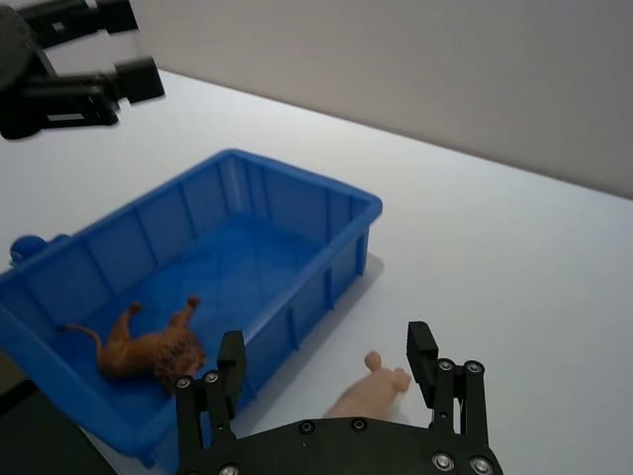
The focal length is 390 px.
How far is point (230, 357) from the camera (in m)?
0.158
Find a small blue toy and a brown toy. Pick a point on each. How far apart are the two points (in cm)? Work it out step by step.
Small blue toy: at (27, 246), depth ≈ 33.0 cm
Brown toy: at (370, 398), depth ≈ 21.4 cm
Gap across the image ≈ 28.8 cm
Depth gap = 33.0 - 21.4 = 11.6 cm
Distance = √(gap across the image² + depth gap²) = √(28.8² + 11.6²) = 31.0 cm
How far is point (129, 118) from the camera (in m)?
0.643
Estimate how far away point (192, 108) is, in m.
0.659
